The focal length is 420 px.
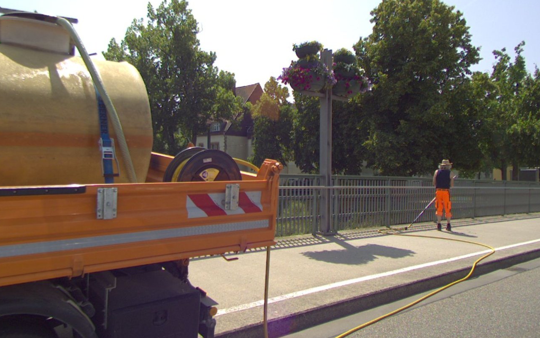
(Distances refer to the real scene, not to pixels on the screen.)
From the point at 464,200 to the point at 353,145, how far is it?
2558 cm

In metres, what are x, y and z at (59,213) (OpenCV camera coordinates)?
(-1.01, 0.20, 1.95)

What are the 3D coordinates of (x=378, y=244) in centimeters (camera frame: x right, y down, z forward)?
(210, 142, 834)

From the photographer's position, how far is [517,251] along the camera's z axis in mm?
8231

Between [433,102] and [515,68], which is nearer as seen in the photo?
[433,102]

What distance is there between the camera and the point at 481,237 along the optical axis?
9990 mm

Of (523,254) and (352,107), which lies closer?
(523,254)

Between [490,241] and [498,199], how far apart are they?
695 centimetres

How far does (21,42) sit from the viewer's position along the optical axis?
2.58 m

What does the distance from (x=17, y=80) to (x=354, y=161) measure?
35.0 metres

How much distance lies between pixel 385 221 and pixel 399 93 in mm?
27758

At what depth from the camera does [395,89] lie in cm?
3088

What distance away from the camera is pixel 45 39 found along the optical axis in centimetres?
265

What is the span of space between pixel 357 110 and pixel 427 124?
20.5 feet

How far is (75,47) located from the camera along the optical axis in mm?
2615

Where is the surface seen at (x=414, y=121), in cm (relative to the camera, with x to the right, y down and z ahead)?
(1016, -318, 3042)

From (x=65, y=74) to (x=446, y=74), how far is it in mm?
30316

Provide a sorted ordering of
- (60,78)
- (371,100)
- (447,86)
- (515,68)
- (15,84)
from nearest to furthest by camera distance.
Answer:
(15,84)
(60,78)
(447,86)
(371,100)
(515,68)

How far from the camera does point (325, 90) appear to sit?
945 centimetres

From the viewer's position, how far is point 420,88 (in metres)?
31.2

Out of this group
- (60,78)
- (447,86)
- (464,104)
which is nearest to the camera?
(60,78)

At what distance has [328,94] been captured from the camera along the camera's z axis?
369 inches

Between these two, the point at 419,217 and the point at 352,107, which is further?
the point at 352,107
